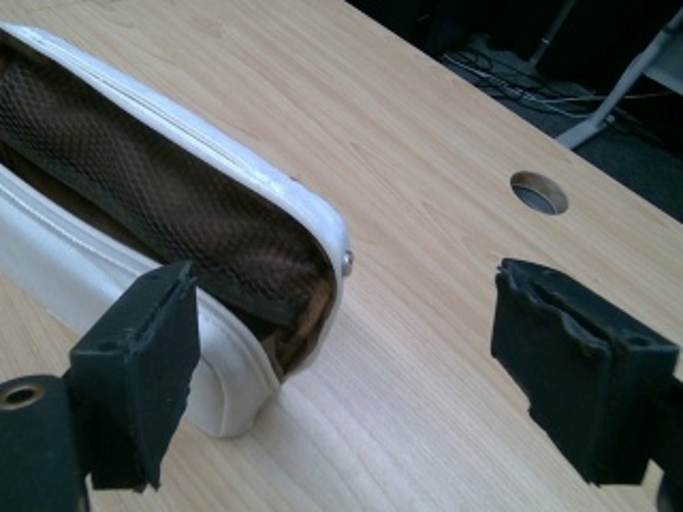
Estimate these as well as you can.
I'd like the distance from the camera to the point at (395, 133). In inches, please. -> Roughly 15.4 inches.
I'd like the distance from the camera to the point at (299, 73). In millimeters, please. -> Roughly 412 millimeters.
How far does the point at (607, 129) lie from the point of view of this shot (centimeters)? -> Roughly 191.2 centimeters.
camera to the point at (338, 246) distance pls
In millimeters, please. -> Roughly 178 millimeters.
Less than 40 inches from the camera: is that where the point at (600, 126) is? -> Nope.
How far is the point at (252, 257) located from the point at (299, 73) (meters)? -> Roughly 0.273 meters.
